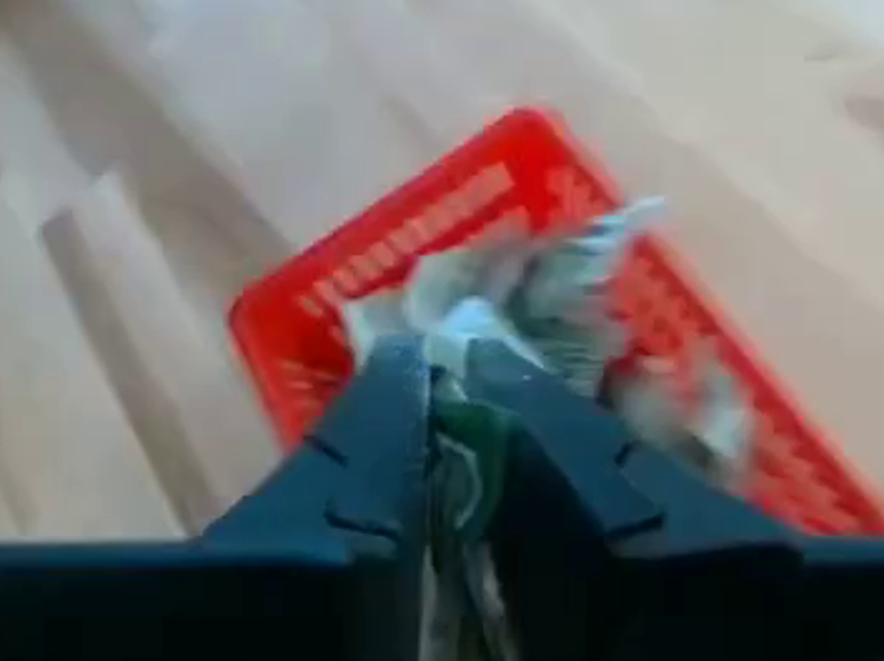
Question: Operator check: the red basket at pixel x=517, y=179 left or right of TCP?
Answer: right

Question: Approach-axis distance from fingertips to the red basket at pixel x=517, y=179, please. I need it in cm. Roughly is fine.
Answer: 14

